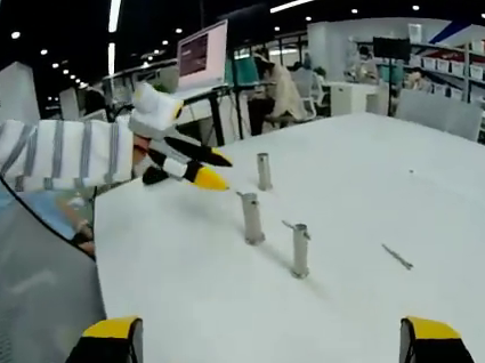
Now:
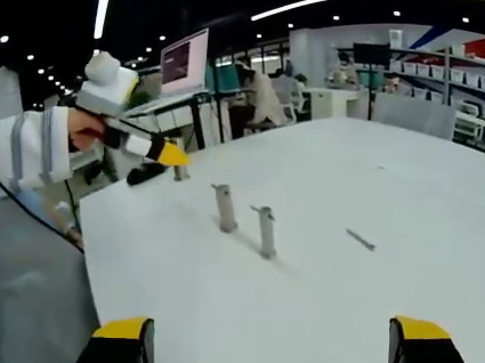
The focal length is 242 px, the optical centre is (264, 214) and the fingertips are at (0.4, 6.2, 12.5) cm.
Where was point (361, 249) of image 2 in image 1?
[399, 269]
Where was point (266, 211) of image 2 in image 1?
[301, 229]
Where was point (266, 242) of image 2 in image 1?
[299, 261]
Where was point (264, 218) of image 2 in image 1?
[298, 236]
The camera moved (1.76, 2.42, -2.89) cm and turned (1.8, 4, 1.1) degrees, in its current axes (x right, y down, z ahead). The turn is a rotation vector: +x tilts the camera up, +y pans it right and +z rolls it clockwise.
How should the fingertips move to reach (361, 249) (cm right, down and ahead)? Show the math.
Match in image 1: (399, 269)
Lens distortion: too large to triangulate
Depth ~ 28.3 cm
Right of the camera ~ 12.1 cm
Down from the camera ~ 4.4 cm
From the fingertips = (right, down, depth) - fingertips = (12.1, 4.4, 28.3) - (0.4, 6.2, 12.5) = (11.7, -1.8, 15.8) cm
If I closed now, would that point be between the fingertips? no
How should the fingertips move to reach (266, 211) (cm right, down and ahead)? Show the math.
Match in image 1: (301, 229)
Lens distortion: small
Without the rotation = (301, 229) rotated by (-1.8, -4, -1.1) degrees = (284, 236)
Shift in y = 236 - 211 = 25 px
Pixels from centre = 236 - 214 = 22 px
Depth = (focal length * move down - pixels from centre * move ahead) / shift = (242 * 2.42 - 22 * (-2.89)) / 25 = (585.64 - (-63.58)) / 25 = 649.22 / 25 = 26.0 cm
Right of the camera = (x - centre x) * depth / focal length = (266 - 264) * 26.0 / 242 = 0.2 cm
Down from the camera = (y - centre y) * depth / focal length = (211 - 214) * 26.0 / 242 = -0.3 cm
From the fingertips = (right, down, depth) - fingertips = (0.2, -0.3, 26.0) - (0.4, 6.2, 12.5) = (-0.2, -6.5, 13.5) cm
If I closed now, would that point be between the fingertips? no
